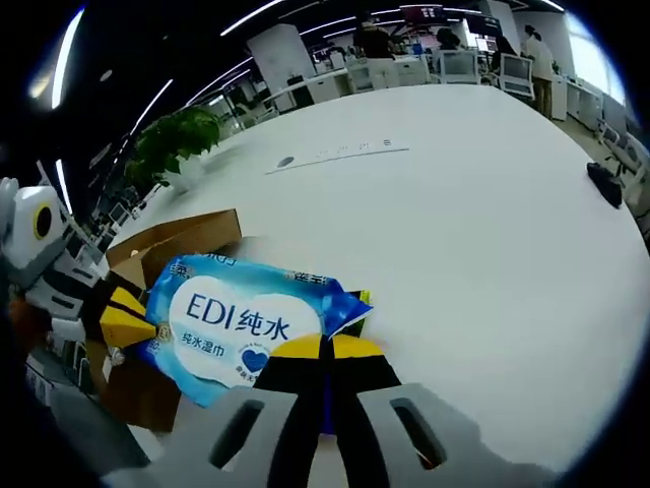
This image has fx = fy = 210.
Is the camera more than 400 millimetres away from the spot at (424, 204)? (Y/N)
N.
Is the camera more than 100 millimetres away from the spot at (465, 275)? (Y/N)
Y.
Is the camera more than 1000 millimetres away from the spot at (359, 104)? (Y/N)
N.
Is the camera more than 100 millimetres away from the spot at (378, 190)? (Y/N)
Y.
